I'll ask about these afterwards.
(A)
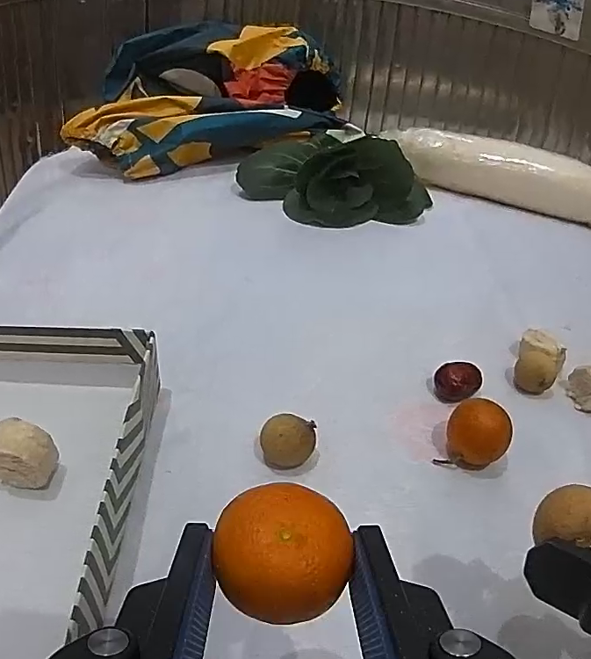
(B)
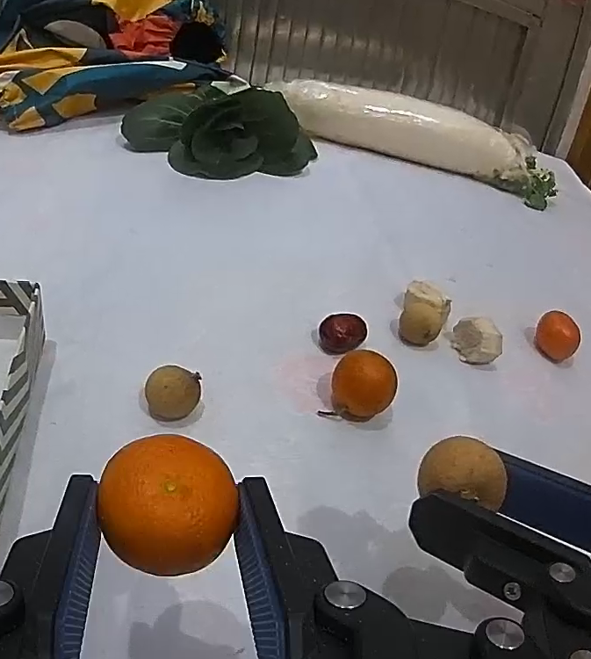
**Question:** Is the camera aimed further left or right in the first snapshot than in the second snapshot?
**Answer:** Left

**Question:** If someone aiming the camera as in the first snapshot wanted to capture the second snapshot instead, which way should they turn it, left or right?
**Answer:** Right

